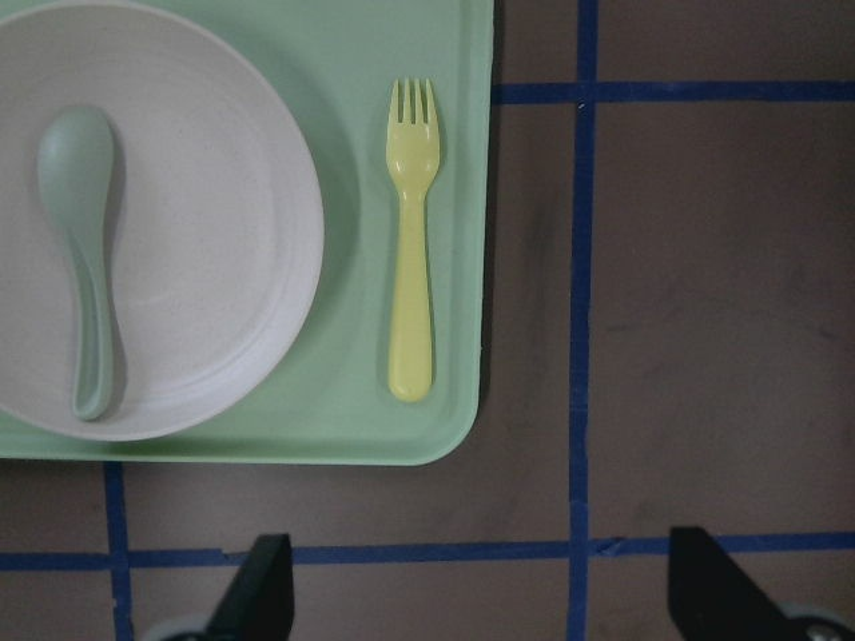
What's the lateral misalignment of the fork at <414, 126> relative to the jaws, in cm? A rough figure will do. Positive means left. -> 2
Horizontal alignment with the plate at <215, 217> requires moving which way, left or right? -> left
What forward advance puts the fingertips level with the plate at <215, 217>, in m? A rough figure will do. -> 0.16
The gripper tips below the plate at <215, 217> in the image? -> yes
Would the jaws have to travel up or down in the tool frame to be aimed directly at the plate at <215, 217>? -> up
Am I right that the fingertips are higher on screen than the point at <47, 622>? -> yes
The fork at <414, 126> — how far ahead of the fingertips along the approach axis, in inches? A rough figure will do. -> 6
